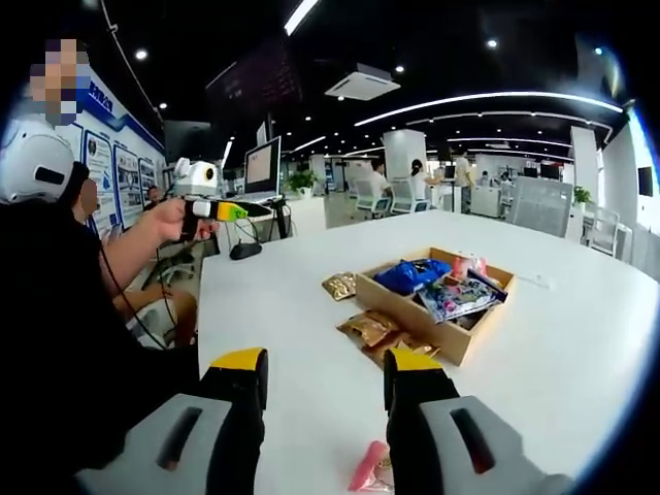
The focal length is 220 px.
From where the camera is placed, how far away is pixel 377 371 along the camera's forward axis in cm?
20.1

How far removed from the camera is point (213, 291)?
40.6 cm

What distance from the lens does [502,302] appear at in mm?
183

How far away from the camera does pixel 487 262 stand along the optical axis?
0.411 m

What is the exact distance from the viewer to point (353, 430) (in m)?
0.137

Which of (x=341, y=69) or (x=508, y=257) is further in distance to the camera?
(x=341, y=69)

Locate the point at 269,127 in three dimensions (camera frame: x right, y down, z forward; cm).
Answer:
(-26.1, -57.0, 85.8)

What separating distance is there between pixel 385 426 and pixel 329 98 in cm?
466.5

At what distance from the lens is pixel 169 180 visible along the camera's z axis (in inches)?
158.08

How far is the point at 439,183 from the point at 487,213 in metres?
2.493

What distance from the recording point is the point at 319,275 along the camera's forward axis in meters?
0.448

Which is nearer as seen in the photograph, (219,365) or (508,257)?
(219,365)

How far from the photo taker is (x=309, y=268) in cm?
48.8

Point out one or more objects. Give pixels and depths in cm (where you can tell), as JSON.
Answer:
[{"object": "wooden box", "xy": [413, 315], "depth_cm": 23.9}, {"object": "blue packet", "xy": [411, 275], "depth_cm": 24.9}, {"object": "pink candy", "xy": [369, 465]}]

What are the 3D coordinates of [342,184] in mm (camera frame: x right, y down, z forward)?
(412, -1689, 5265)

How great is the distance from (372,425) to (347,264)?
371mm

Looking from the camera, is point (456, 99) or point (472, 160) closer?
point (456, 99)

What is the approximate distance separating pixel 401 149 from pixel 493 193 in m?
2.602
